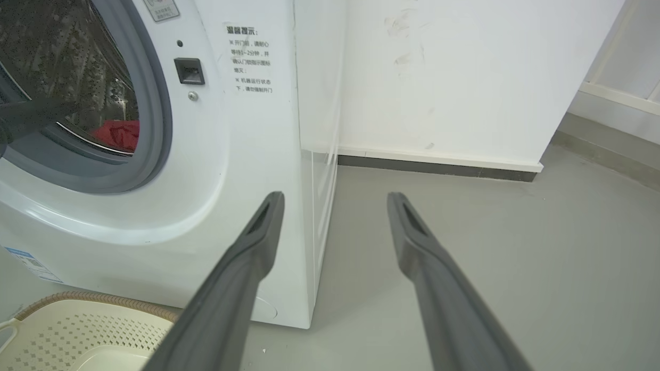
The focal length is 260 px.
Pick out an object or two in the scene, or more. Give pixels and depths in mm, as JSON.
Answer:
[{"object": "white wall", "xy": [444, 76], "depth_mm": 726}]

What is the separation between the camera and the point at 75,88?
527 millimetres

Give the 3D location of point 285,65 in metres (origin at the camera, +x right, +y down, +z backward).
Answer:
(-0.034, -0.090, -0.196)

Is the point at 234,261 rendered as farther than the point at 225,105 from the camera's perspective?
No

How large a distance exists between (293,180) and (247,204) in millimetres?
69

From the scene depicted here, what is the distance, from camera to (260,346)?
491 mm

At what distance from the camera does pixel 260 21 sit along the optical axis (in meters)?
0.18

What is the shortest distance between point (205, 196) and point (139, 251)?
178mm

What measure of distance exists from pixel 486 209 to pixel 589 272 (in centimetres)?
27.7

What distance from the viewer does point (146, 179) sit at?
0.32m

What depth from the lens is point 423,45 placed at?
68.9cm

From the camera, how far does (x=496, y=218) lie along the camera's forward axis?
757 mm

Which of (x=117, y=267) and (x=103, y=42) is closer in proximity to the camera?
(x=117, y=267)

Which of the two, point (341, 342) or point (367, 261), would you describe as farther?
point (367, 261)

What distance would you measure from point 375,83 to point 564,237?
68.2 centimetres

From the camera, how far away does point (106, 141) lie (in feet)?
1.48

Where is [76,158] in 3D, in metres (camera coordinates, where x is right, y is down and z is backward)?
(-0.374, -0.040, -0.375)

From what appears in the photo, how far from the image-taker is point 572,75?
26.39 inches
